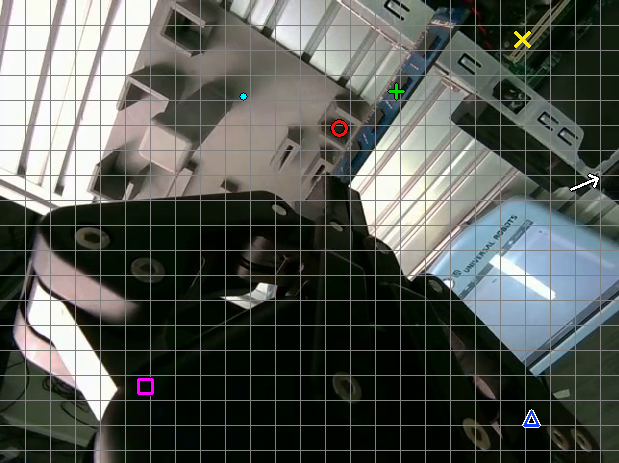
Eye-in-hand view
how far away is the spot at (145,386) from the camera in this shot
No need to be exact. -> 6 centimeters.
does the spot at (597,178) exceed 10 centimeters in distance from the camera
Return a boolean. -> True
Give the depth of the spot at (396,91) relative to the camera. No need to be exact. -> 16 centimeters.
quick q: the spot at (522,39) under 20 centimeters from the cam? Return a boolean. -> False
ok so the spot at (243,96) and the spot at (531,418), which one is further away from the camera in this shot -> The spot at (243,96).
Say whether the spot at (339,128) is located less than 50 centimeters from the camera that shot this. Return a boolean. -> True
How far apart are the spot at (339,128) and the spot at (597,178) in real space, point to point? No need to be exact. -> 20 centimeters.
